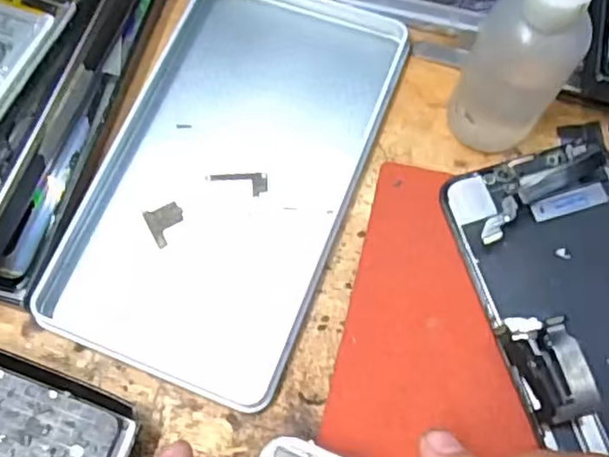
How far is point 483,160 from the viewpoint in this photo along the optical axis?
29.4 cm

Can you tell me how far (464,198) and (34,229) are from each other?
17.8 centimetres

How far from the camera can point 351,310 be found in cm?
26.6

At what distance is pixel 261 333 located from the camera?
25.2cm

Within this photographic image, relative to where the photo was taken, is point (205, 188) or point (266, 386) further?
point (205, 188)

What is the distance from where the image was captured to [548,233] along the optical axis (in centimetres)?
27.3

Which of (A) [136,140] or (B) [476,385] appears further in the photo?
(A) [136,140]

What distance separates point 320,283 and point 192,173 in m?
0.073

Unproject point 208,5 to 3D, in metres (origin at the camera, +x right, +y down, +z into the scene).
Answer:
(-0.046, -0.106, 0.317)

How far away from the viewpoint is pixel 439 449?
0.207m

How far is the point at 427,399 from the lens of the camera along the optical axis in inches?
9.89

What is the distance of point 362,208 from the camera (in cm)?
28.4

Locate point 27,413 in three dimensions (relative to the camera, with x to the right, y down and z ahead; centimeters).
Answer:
(-10.3, 6.9, 23.9)

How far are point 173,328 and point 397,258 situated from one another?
9.3 centimetres

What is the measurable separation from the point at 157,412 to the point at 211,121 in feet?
0.419

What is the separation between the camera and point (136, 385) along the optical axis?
257 millimetres

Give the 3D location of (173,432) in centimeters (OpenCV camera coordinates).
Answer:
(-5.0, 7.8, 25.1)

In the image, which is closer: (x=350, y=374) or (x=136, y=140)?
(x=350, y=374)

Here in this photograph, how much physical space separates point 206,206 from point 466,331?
0.381ft

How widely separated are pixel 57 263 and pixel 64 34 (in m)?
0.092

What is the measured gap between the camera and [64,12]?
26.0 centimetres
